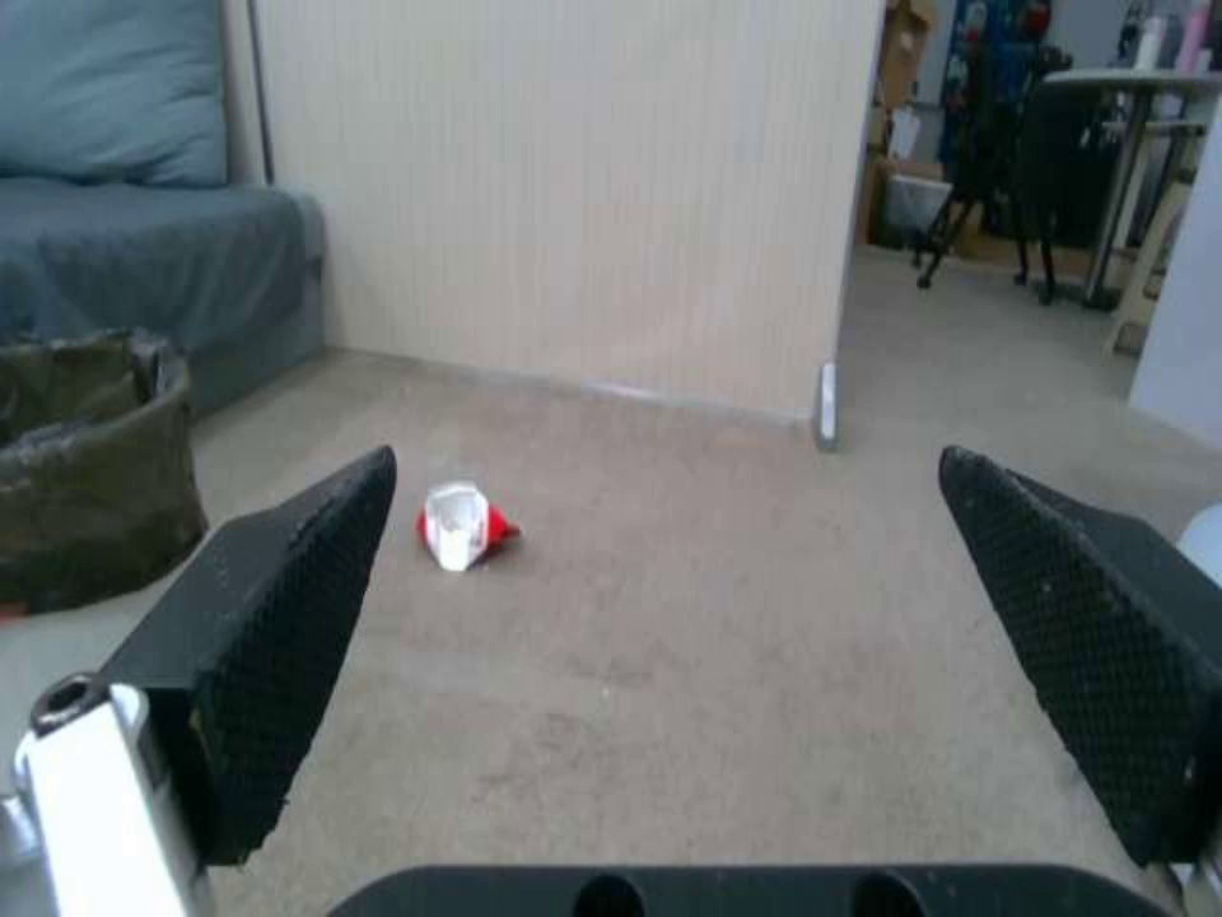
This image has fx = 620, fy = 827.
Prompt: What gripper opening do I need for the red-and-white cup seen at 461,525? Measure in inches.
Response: 4.0 inches

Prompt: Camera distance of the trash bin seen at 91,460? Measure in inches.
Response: 18.6 inches

